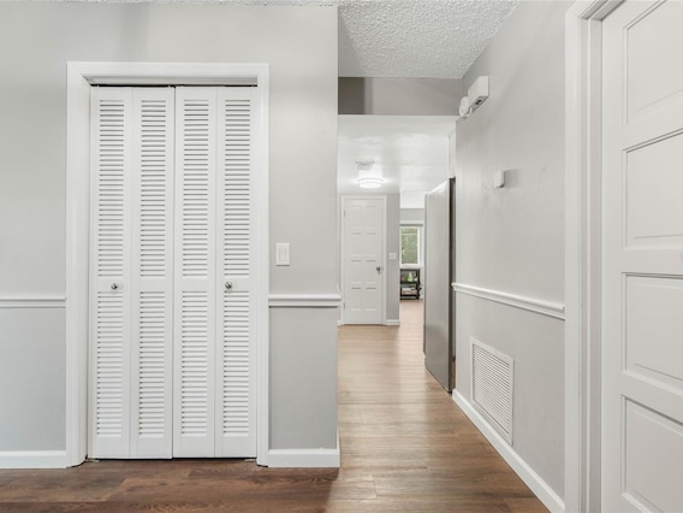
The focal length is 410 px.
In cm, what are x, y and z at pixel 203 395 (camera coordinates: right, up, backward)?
(-75, -76, -221)

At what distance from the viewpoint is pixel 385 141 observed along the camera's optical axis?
413 cm

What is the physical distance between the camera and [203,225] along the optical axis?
222cm

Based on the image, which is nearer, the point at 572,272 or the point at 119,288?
the point at 572,272

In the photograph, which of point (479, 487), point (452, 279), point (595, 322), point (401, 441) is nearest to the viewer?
point (595, 322)

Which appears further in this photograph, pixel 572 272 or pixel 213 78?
pixel 213 78

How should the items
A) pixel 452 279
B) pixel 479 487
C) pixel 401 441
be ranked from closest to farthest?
pixel 479 487
pixel 401 441
pixel 452 279

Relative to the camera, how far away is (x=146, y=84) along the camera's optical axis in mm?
2217

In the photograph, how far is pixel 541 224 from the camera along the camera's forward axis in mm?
1925

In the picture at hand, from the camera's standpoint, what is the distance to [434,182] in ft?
21.2

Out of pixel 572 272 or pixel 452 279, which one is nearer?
pixel 572 272

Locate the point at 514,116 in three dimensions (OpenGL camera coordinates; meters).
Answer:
(0.94, 0.76, -2.22)

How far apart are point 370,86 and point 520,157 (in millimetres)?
1486

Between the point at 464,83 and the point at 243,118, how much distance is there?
1810 millimetres

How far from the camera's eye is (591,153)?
1.61 metres

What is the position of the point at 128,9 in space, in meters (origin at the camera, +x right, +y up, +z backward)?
(-1.12, 1.30, -2.12)

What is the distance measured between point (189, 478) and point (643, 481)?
195 cm

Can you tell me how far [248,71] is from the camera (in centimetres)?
214

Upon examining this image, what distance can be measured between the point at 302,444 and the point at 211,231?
4.11 feet

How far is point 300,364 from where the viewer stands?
218 cm

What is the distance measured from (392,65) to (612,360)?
2.33 m

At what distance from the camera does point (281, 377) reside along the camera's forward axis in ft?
7.14

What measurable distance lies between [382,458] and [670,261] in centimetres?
169
